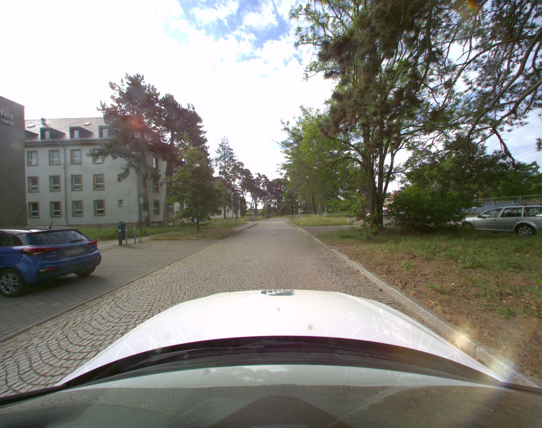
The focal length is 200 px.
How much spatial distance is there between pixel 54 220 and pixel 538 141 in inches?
1767

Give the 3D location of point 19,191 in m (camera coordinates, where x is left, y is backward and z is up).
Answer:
(18.72, -14.87, 1.52)

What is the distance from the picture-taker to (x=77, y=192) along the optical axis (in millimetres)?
27311

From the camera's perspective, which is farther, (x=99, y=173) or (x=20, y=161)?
(x=99, y=173)

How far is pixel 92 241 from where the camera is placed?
18.9 feet

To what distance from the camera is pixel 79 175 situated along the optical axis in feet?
89.3

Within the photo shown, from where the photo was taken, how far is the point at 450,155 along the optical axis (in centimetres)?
828

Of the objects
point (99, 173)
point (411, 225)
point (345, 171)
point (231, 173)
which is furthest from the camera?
point (231, 173)

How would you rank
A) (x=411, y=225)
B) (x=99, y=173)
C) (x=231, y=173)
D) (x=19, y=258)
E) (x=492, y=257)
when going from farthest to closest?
(x=231, y=173) → (x=99, y=173) → (x=411, y=225) → (x=19, y=258) → (x=492, y=257)

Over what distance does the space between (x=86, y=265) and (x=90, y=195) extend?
1175 inches

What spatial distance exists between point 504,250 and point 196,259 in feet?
29.3

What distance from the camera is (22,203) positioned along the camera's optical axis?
49.2 ft

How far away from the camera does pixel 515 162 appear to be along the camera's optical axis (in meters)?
8.05

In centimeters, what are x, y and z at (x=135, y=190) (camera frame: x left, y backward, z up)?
(1866, -2715, 299)

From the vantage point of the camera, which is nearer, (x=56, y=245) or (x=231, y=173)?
(x=56, y=245)

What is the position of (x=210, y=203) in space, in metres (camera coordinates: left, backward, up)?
(5.11, -15.97, 0.77)

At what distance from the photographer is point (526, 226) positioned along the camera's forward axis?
8695mm

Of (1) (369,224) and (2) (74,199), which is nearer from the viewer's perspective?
(1) (369,224)

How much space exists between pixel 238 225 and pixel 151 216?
44.5 feet

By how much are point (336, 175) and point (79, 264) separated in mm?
12321

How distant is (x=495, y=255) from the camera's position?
13.9 ft

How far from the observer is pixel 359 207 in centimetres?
944

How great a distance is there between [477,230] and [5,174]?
1153 inches
